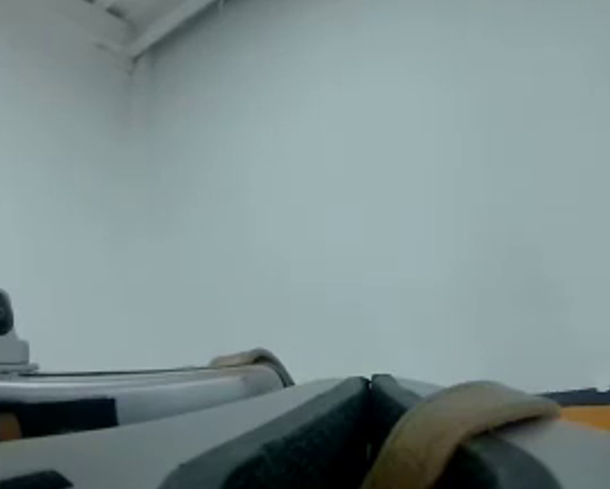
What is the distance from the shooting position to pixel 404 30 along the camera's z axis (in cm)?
119.5

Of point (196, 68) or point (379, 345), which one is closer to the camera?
point (379, 345)

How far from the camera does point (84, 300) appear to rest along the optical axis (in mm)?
1845

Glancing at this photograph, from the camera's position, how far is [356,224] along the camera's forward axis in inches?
50.57

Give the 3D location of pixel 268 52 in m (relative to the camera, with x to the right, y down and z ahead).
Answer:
(-0.215, -0.980, 1.612)

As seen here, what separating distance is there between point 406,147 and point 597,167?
0.669 m

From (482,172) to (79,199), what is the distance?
210.6cm

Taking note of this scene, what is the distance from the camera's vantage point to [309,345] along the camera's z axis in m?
1.387

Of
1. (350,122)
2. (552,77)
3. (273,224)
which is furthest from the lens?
(273,224)

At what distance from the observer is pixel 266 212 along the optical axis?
1546 mm

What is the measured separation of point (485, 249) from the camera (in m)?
1.012

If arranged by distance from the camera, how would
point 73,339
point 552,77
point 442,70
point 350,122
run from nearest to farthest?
point 552,77
point 442,70
point 350,122
point 73,339

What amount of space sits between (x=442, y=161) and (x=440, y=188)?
0.324 ft

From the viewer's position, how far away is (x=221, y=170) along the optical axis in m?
1.742

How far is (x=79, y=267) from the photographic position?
6.065 ft

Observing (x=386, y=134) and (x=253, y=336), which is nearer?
(x=386, y=134)

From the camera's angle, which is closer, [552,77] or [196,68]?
[552,77]

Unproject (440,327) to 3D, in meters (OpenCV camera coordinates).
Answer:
(0.449, 0.293, 1.089)

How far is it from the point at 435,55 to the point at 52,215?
2089 mm

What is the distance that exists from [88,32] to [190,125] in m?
1.027

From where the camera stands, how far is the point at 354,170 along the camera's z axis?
130.1 centimetres

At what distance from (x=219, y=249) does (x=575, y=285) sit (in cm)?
152.2

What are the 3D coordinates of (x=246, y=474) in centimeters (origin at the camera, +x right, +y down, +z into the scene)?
(-1.4, 5.1, 7.0)
